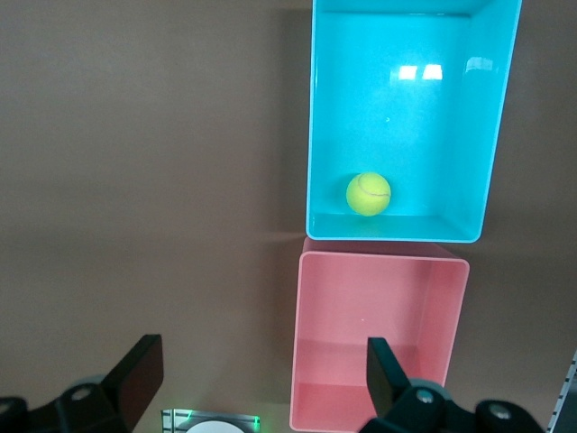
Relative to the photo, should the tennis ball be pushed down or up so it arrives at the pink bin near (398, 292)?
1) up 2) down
2
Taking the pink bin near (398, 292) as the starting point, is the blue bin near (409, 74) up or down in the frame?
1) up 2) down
1
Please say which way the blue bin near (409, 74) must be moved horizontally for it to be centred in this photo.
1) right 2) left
2
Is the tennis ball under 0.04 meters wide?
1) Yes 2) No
2
